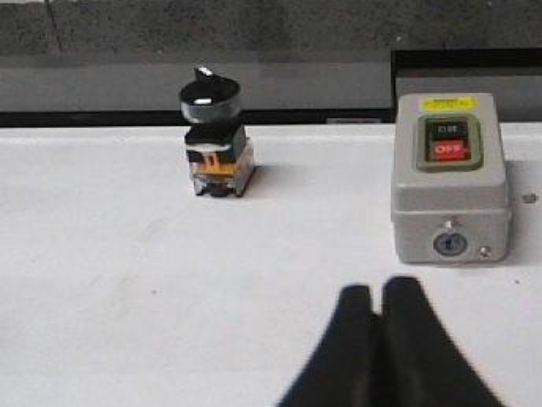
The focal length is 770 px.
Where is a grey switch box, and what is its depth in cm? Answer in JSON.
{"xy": [449, 177], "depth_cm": 37.7}
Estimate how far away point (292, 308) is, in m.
0.38
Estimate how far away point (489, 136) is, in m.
0.41
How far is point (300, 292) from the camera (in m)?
0.39
